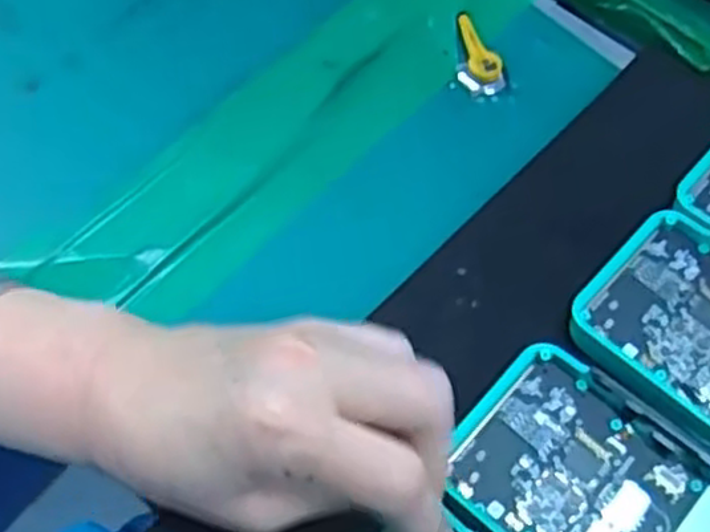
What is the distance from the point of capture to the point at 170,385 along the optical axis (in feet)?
0.971

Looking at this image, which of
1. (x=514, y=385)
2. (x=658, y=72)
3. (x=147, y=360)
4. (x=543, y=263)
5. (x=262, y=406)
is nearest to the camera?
(x=262, y=406)

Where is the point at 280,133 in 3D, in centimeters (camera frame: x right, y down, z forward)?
(-3.5, -6.2, 43.0)

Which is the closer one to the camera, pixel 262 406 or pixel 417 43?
pixel 262 406

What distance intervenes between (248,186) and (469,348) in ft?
0.406

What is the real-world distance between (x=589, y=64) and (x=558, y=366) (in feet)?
0.565

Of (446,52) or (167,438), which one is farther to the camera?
(446,52)

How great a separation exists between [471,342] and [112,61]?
0.222 metres

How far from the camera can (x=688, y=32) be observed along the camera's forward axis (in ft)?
1.464

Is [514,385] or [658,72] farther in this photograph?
[658,72]

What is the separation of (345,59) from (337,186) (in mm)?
69

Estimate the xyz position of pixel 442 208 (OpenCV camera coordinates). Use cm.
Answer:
(4.1, -2.7, 43.0)

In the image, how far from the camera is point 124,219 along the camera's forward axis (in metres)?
0.408

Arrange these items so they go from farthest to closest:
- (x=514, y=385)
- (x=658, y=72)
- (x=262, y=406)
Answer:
(x=658, y=72) > (x=514, y=385) > (x=262, y=406)

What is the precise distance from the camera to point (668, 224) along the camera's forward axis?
394 mm

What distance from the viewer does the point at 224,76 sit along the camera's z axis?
0.440 metres

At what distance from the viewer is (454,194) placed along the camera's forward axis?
433 millimetres

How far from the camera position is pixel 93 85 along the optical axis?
440 millimetres

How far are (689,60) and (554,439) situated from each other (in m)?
0.214

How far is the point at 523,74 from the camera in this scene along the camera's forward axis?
456 mm

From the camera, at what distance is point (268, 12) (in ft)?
1.519

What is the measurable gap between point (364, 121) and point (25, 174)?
0.158 meters

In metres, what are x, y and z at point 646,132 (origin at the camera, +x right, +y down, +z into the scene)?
(0.139, -0.064, 0.433)
